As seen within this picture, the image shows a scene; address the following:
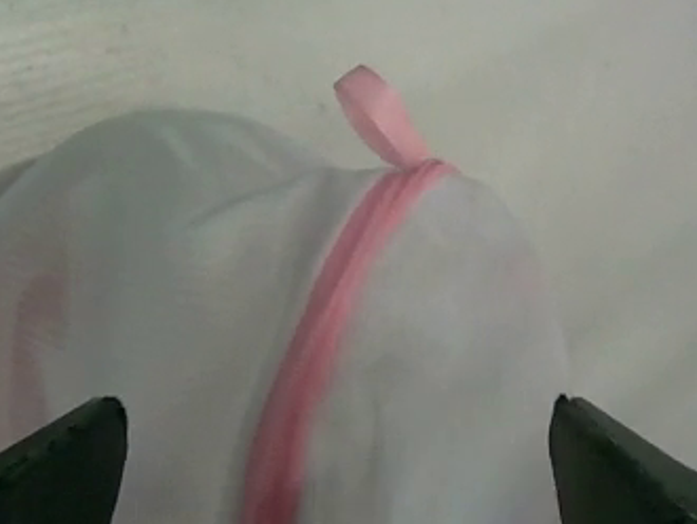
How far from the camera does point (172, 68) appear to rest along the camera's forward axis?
0.977 ft

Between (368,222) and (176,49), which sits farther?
(176,49)

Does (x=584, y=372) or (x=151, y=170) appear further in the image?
(x=584, y=372)

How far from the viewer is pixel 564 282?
440 millimetres

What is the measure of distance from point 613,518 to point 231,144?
0.23 m

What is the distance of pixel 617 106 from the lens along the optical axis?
47.3 centimetres

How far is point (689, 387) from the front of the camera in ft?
1.72

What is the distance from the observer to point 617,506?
0.10 meters

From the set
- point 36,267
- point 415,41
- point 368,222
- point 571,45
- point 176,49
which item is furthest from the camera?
point 571,45

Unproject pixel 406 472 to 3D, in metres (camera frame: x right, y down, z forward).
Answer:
(0.014, 0.050, 0.194)

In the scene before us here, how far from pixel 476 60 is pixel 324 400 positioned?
0.26 metres

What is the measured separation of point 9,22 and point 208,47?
0.230 feet

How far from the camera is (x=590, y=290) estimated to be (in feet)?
1.49

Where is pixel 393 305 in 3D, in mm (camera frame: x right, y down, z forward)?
(11, 10, 193)

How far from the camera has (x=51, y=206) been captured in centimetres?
26.3

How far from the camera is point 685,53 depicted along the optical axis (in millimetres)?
520

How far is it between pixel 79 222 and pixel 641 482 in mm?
204

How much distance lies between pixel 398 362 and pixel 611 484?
9.0cm

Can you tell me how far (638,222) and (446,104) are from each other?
0.17 meters

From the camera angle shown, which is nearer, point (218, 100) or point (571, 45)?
point (218, 100)

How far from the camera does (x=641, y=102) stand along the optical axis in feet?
1.60

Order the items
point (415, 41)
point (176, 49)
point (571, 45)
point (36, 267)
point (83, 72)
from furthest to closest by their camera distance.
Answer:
point (571, 45)
point (415, 41)
point (176, 49)
point (83, 72)
point (36, 267)

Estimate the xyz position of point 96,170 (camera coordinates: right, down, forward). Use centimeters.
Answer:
(-8.1, -3.0, 27.1)
